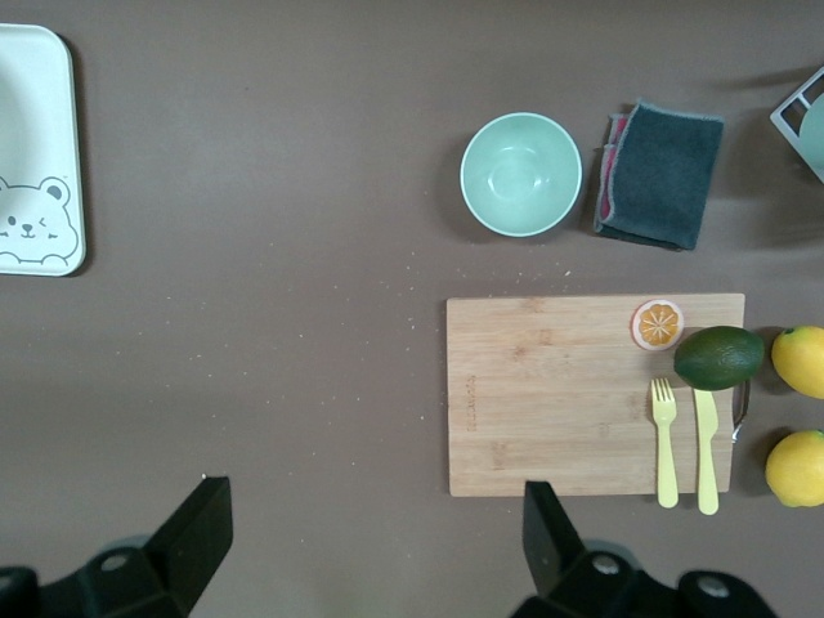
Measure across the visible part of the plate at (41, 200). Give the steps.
True size ≈ 26.7 cm
Edge pixels: (42, 27), (42, 274)
Size in the image = 274 - 27 = 247 px
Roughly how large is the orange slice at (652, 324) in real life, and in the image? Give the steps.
True size ≈ 5.5 cm
Edge pixels: (632, 324), (683, 324)
Size in the image = 683 - 632 = 51 px
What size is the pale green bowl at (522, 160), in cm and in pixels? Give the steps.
True size ≈ 12.0 cm
Edge pixels: (521, 112), (521, 236)
Size in the image = 236 - 112 = 124 px
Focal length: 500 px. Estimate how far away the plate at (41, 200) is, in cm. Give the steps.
Distance = focal length × true size / size in the image = 500 × 26.7 / 247 = 54.0 cm
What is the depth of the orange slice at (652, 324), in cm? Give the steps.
Distance = focal length × true size / size in the image = 500 × 5.5 / 51 = 53.9 cm
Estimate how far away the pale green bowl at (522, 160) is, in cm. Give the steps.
Distance = focal length × true size / size in the image = 500 × 12.0 / 124 = 48.4 cm
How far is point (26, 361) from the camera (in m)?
0.598
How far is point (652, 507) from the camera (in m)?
0.602
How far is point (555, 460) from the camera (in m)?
0.581
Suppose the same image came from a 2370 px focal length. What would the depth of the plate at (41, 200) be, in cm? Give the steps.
Distance = focal length × true size / size in the image = 2370 × 26.7 / 247 = 256.2 cm
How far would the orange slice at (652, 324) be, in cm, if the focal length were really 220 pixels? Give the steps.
Distance = focal length × true size / size in the image = 220 × 5.5 / 51 = 23.7 cm
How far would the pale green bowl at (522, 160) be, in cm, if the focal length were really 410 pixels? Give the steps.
Distance = focal length × true size / size in the image = 410 × 12.0 / 124 = 39.7 cm
